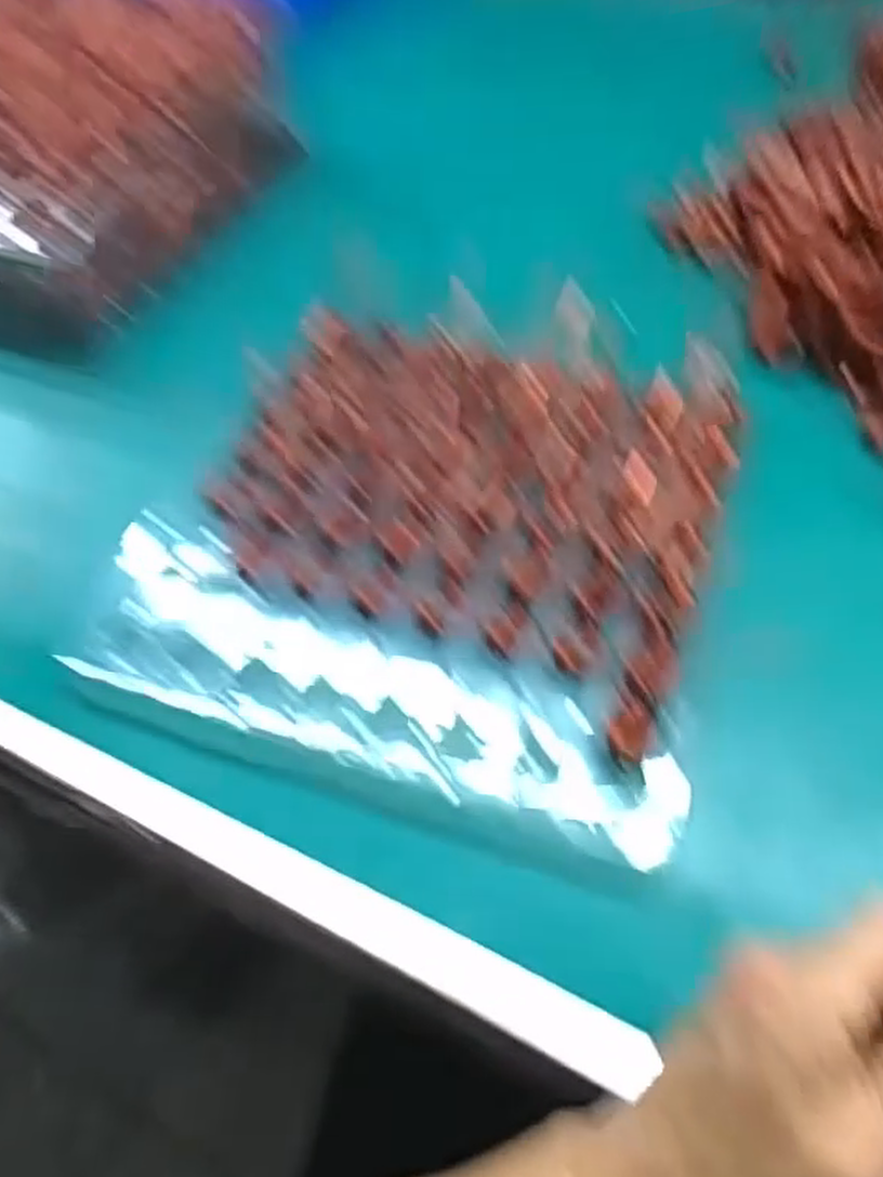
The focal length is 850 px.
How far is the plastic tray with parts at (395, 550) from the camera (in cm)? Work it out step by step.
Endpoints: (59, 656), (670, 858)
True size: about 33.0 cm
Size in the image = sqrt((670 - 59)^2 + (858 - 656)^2) = 644 px
Distance = focal length * true size / size in the image = 850 * 33.0 / 644 = 43.6 cm
